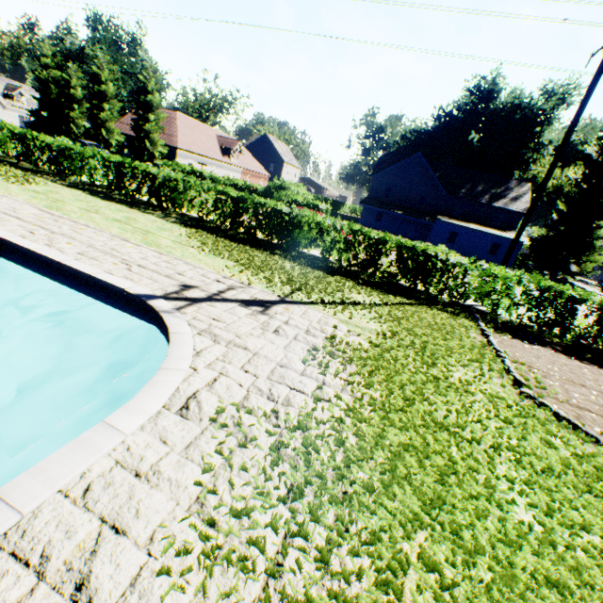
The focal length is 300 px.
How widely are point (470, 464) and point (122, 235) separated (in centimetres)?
986

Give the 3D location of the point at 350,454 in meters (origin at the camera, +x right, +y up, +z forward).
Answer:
(0.52, -1.64, 3.23)

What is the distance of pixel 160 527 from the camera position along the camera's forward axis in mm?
2229

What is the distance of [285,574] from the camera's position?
2152 mm

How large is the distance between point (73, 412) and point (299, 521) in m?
6.29

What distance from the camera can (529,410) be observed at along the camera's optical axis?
17.3 feet

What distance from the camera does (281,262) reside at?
35.3 ft

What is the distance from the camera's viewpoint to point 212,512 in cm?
242

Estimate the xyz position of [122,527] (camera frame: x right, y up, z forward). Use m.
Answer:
(-1.29, -1.62, 2.17)

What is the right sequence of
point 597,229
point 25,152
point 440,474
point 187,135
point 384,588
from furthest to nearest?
point 187,135
point 597,229
point 25,152
point 440,474
point 384,588

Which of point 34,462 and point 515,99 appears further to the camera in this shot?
point 515,99

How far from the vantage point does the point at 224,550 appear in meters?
2.19

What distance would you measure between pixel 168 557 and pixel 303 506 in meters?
1.09

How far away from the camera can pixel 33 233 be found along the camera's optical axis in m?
7.20

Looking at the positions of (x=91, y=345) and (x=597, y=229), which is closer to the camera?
(x=91, y=345)

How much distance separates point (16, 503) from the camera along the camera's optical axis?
2104 mm

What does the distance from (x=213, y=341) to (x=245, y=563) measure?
3.08 meters

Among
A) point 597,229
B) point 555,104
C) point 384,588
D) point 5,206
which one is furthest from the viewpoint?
point 555,104

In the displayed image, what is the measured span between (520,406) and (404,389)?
2.28 metres

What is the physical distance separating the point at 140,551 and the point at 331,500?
1.52m

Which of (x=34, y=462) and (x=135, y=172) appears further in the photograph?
(x=135, y=172)

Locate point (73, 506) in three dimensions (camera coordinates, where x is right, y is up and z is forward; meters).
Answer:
(-1.67, -1.50, 2.21)

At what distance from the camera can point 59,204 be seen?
10.4m
